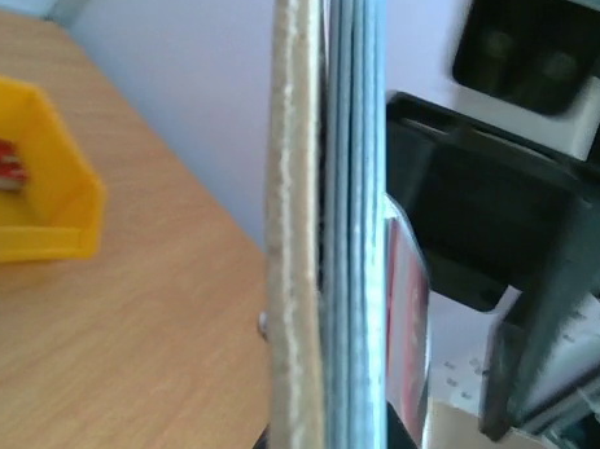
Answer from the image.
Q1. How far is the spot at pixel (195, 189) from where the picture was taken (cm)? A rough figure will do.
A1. Around 79 cm.

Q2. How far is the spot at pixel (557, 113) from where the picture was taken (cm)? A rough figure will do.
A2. Around 16 cm.

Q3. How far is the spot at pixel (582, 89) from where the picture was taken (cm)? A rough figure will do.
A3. Around 15 cm.

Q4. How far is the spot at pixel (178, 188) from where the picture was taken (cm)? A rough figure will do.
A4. Around 76 cm.

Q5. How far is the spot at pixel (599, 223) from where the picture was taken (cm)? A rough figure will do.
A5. Around 15 cm.

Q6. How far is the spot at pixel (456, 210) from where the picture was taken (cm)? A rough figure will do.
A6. Around 19 cm.

